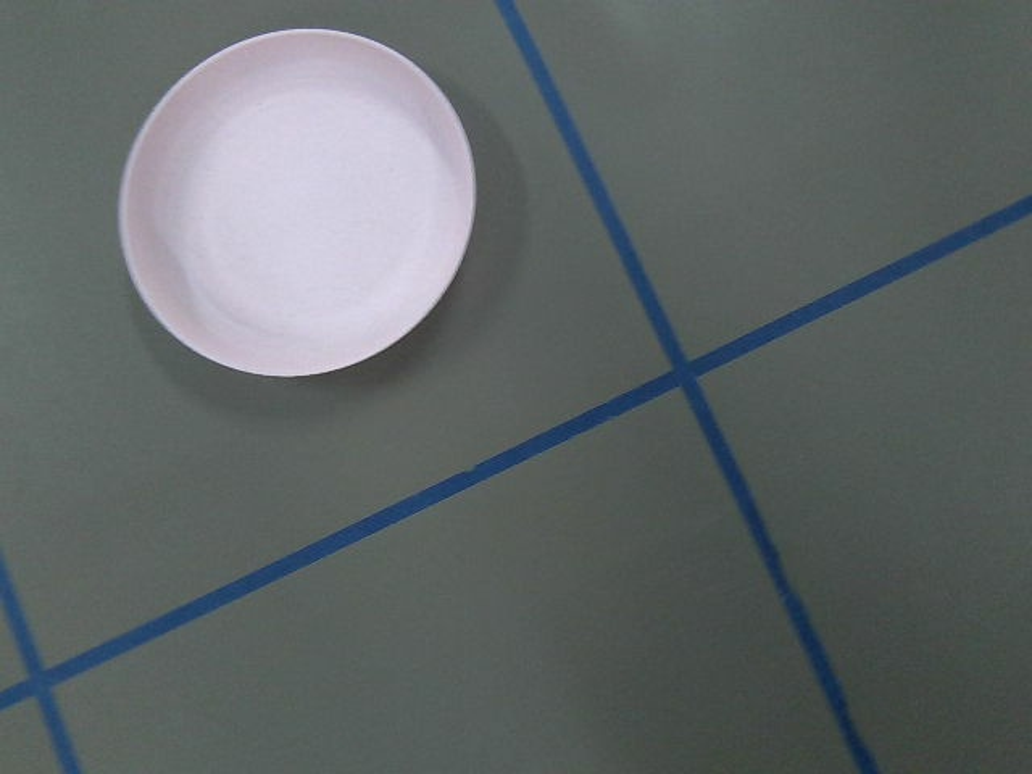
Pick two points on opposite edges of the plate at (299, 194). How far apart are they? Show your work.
True size ≈ 19.6 cm
Edges: (120, 202), (474, 202)
Size in pixels = 474 − 120 = 354 px
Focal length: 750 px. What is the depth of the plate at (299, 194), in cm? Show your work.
Distance = focal length × true size / size in pixels = 750 × 19.6 / 354 = 41.5 cm
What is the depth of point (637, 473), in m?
0.432
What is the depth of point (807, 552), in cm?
42.7
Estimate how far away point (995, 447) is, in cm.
43.0
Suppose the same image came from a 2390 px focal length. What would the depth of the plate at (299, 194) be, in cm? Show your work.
Distance = focal length × true size / size in pixels = 2390 × 19.6 / 354 = 132.3 cm
